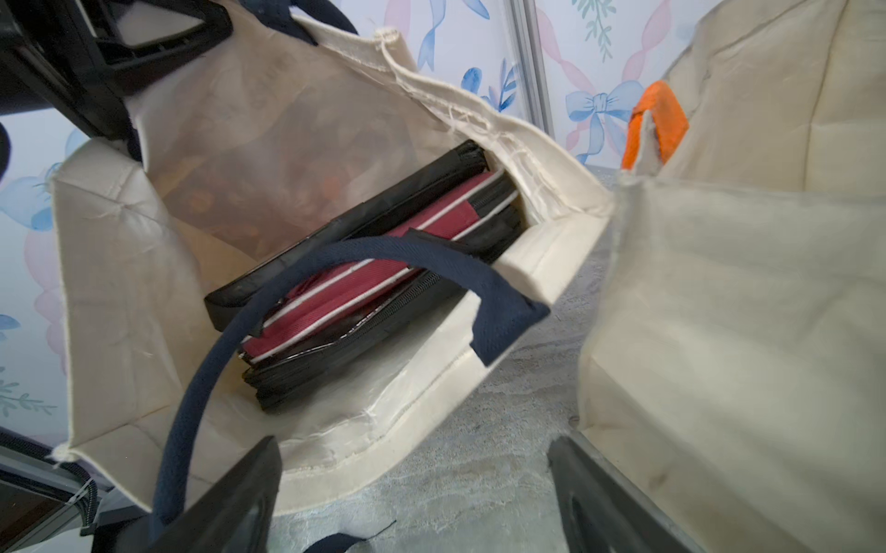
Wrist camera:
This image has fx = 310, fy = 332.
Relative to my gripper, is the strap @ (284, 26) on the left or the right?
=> Left.
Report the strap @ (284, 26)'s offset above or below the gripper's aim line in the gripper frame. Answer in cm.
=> Up by 13.1 cm.
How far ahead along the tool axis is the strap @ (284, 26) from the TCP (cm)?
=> 17.2 cm.
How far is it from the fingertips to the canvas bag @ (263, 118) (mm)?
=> 250 mm.
